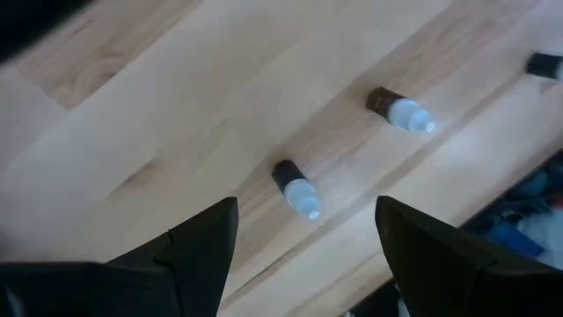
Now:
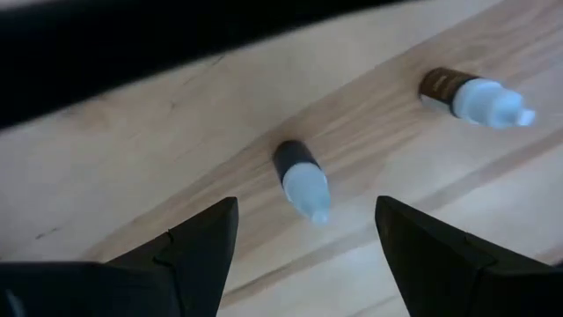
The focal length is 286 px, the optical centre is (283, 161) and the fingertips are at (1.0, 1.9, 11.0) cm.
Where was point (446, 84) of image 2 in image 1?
[382, 104]
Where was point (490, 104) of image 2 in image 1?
[409, 117]
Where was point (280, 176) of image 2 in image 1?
[280, 188]
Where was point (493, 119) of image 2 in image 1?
[412, 128]
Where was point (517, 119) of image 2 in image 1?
[425, 128]
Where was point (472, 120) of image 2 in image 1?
[400, 127]
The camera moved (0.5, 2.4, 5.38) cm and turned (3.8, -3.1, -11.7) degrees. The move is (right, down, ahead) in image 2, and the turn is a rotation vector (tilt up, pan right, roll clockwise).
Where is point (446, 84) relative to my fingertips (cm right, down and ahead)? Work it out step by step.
In image 1: (382, 104)
Lens distortion: small
With the camera's turn undone = (382, 104) rotated by (-3.8, 3.1, 11.7) degrees = (406, 145)
Shift in y = 145 − 84 = 61 px
Pixels from centre = 145 − 161 = -16 px
Depth = (focal length × move down − pixels from centre × move ahead) ÷ shift = (286 × 2.4 − (-16) × 5.38) ÷ 61 = (686.4 − (-86.08)) ÷ 61 = 772.48 ÷ 61 = 12.7 cm
Right of the camera = (x − centre x) × depth ÷ focal length = (446 − 283) × 12.7 ÷ 286 = 7.2 cm
Down from the camera = (y − centre y) × depth ÷ focal length = (84 − 161) × 12.7 ÷ 286 = -3.4 cm
Offset = (right, down, depth) − fingertips = (7.2, -3.4, 12.7) − (1.0, 1.9, 11.0) = (6.2, -5.3, 1.7) cm
Between the fingers? no
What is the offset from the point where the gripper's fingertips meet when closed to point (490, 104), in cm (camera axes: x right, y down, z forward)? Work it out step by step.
In image 1: (409, 117)
Lens distortion: small
With the camera's turn undone = (409, 117) rotated by (-3.8, 3.1, 11.7) degrees = (432, 164)
Shift in y = 164 − 104 = 60 px
Pixels from centre = 164 − 161 = 3 px
Depth = (focal length × move down − pixels from centre × move ahead) ÷ shift = (286 × 2.4 − 3 × 5.38) ÷ 60 = (686.4 − 16.14) ÷ 60 = 670.26 ÷ 60 = 11.2 cm
Right of the camera = (x − centre x) × depth ÷ focal length = (490 − 283) × 11.2 ÷ 286 = 8.1 cm
Down from the camera = (y − centre y) × depth ÷ focal length = (104 − 161) × 11.2 ÷ 286 = -2.2 cm
Offset = (right, down, depth) − fingertips = (8.1, -2.2, 11.2) − (1.0, 1.9, 11.0) = (7.1, -4.1, 0.2) cm
Between the fingers? no
